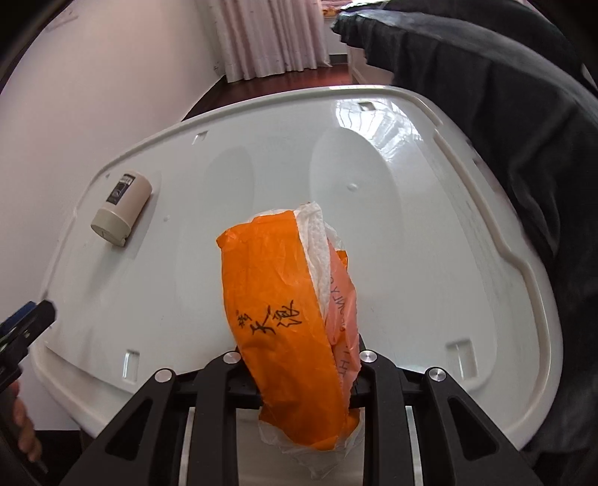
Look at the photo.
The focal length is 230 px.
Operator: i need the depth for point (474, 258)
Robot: 13cm
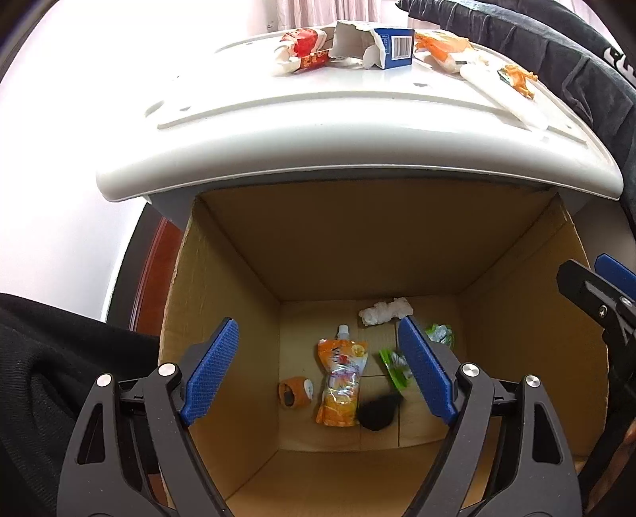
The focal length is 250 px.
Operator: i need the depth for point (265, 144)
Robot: 13cm
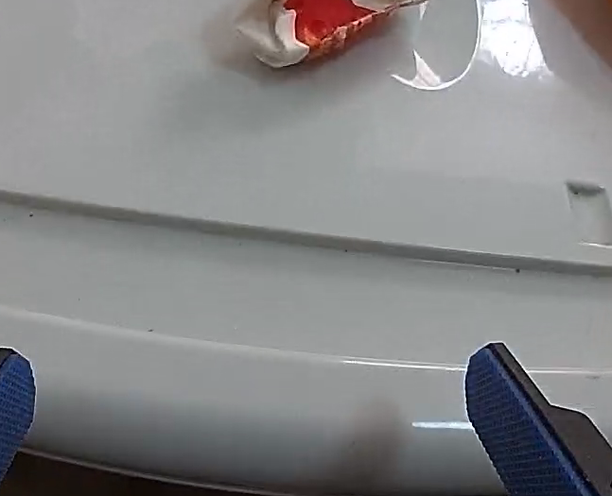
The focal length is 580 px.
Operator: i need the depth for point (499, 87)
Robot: 22cm
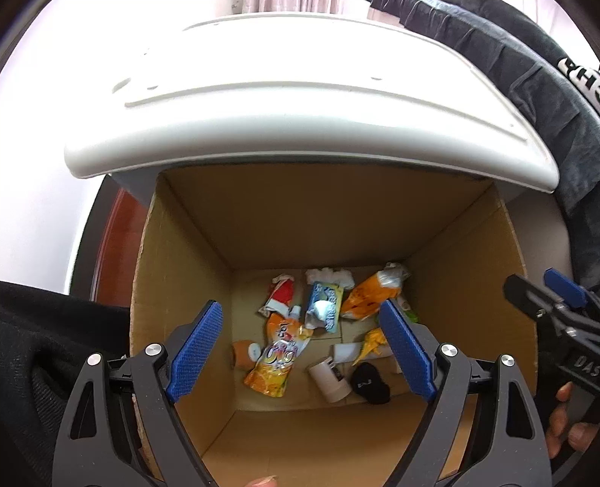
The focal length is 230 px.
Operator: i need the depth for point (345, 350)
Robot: 39cm
